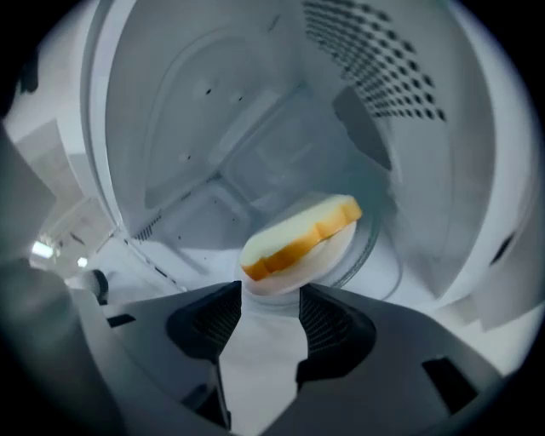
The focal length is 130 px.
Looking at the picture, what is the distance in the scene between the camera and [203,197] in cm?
25.3

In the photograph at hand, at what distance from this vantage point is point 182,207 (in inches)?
8.30

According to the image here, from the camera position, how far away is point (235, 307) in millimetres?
84

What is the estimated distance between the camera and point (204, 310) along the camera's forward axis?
0.160 feet

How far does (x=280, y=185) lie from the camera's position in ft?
0.922

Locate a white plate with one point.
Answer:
[331, 255]

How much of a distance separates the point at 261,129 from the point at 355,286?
272 millimetres

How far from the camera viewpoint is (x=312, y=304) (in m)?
0.073

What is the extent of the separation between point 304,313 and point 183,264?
206 mm

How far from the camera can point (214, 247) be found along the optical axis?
248 millimetres

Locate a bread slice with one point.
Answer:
[301, 237]

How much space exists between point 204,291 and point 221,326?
2.6cm

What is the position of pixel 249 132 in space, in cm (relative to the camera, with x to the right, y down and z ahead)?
(-4.5, -15.9, 21.1)

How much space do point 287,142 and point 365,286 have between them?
0.800 feet

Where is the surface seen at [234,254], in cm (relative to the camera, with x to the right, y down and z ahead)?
(-8.5, 8.0, 27.3)

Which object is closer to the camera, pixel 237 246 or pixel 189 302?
pixel 189 302

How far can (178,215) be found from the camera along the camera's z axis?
0.662 feet

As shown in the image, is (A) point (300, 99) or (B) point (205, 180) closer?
(A) point (300, 99)

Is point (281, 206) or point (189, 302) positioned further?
point (281, 206)

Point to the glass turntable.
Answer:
(378,255)
